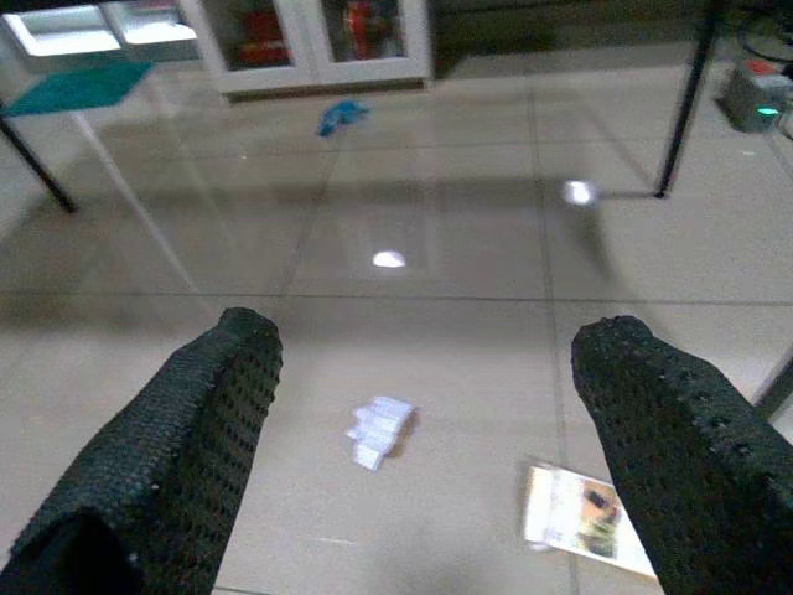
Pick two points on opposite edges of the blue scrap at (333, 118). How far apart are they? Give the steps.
True size ≈ 14.8 cm
Edge pixels: (318, 127), (360, 104)
Apparent size = √((360 - 318)² + (127 - 104)²) = 48 px
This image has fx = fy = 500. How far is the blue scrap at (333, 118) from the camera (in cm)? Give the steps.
Depth = focal length × true size / apparent size = 500 × 14.8 / 48 = 154.2 cm
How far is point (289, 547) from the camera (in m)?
0.709
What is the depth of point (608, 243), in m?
0.997
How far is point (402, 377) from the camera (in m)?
0.863
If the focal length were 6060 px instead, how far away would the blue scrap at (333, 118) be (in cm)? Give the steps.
Depth = focal length × true size / apparent size = 6060 × 14.8 / 48 = 1868.5 cm
